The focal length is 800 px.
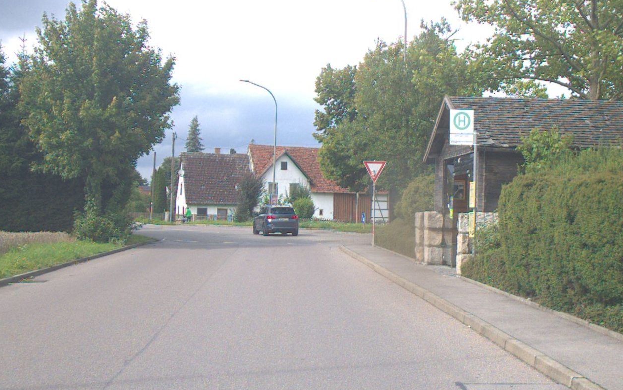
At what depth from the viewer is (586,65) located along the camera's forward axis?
2567 cm

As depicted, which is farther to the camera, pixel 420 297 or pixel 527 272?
pixel 420 297

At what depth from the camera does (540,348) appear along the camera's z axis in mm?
8201

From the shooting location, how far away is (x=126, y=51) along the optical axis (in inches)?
1276

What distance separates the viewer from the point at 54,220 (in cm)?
3505

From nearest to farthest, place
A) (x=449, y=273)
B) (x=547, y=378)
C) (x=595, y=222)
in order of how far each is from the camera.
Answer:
(x=547, y=378) → (x=595, y=222) → (x=449, y=273)

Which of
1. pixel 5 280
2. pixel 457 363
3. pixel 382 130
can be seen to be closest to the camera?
pixel 457 363

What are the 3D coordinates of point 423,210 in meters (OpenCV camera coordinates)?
(2.91, 0.40, 20.80)

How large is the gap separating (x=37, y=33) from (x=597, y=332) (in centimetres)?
2851

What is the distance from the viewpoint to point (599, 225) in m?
9.08

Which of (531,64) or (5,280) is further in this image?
(531,64)

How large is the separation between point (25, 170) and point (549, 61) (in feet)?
72.2

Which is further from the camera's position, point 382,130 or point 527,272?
point 382,130

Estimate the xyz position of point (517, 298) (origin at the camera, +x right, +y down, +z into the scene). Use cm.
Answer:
(319, 153, 1233)

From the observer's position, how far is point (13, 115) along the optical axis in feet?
115

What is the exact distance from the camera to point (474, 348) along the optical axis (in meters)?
8.84

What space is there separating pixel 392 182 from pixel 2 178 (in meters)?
16.7

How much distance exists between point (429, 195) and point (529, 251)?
11.1 m

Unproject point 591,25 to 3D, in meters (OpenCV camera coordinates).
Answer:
(8.23, -4.74, 23.55)

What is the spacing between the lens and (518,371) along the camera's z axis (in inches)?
298

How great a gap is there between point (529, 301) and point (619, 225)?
3.45 meters

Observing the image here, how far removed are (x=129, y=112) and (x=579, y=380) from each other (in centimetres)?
2618

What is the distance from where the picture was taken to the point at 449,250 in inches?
801
